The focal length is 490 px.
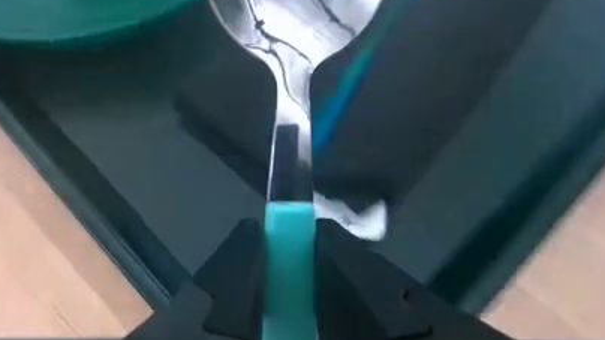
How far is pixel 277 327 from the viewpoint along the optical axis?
95 mm

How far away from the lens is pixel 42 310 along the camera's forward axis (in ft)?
0.69

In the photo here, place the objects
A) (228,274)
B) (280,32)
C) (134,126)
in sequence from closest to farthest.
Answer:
1. (228,274)
2. (280,32)
3. (134,126)

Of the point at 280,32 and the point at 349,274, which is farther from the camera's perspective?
the point at 280,32

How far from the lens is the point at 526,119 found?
0.26 metres

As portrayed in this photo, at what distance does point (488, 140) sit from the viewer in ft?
0.83

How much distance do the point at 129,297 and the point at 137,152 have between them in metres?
0.07

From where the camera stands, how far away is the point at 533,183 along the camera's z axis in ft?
0.80

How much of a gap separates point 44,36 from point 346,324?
0.706 feet

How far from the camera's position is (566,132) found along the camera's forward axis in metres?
0.26

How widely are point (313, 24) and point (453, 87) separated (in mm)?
160

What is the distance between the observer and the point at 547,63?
10.75 inches

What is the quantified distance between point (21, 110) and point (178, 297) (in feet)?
0.75

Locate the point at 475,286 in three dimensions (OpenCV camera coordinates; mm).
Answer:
(71, 49, 210)

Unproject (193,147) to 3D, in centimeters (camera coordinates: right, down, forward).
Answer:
(-5.7, -1.2, 24.6)

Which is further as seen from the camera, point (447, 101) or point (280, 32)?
point (447, 101)

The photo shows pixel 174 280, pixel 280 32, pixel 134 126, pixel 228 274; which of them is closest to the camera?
pixel 228 274

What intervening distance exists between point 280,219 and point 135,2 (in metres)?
0.23

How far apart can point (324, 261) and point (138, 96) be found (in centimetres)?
20.0

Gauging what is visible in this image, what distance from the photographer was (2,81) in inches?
10.00

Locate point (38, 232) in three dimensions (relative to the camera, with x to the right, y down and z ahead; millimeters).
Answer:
(-132, 32, 226)

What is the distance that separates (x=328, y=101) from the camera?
25.7 centimetres

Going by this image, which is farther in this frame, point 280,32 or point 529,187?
point 529,187
